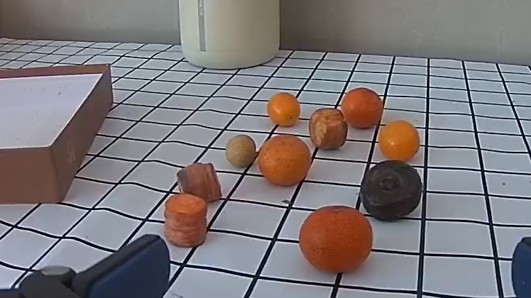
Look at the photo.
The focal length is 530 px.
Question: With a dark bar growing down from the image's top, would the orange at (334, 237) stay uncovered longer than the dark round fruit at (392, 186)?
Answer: yes

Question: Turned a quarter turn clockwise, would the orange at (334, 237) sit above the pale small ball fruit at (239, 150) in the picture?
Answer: no

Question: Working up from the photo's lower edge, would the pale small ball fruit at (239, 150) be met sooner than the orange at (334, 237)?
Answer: no

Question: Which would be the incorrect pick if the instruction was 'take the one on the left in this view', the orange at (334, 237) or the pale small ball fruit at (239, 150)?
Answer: the orange

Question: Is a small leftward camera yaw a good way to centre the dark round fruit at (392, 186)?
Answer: no

